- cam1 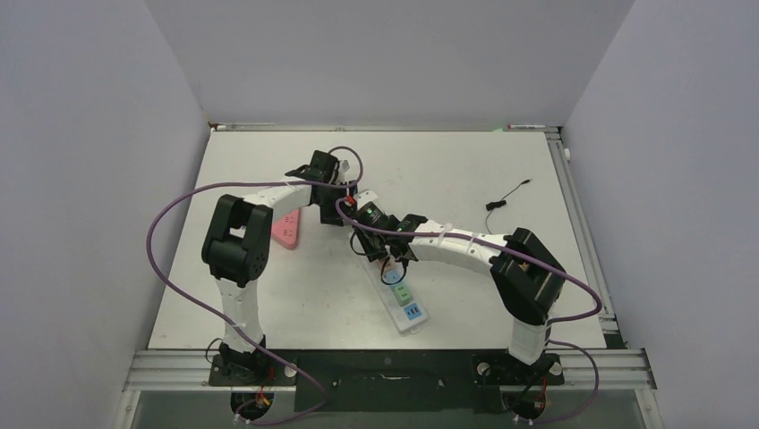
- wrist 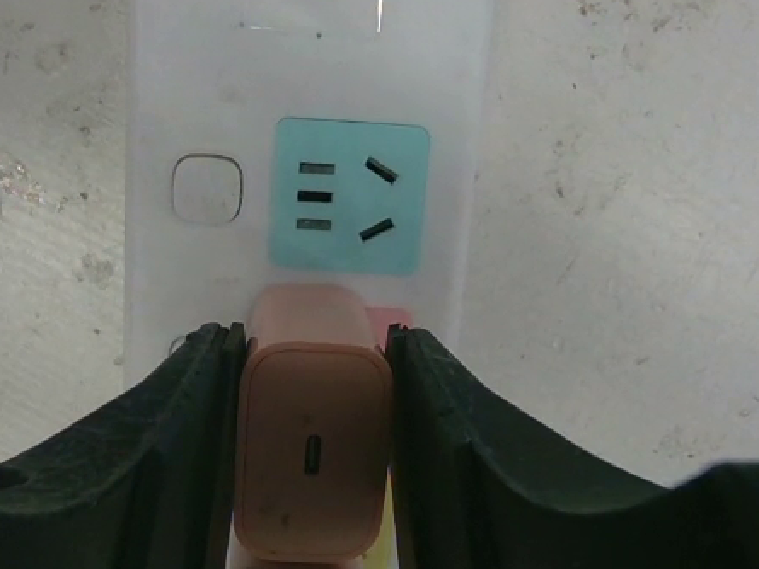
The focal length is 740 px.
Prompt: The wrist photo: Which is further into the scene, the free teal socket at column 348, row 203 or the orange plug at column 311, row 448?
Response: the free teal socket

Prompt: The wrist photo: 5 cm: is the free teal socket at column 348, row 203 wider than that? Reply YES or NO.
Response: NO

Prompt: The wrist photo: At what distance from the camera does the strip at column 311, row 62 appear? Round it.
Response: 16 cm

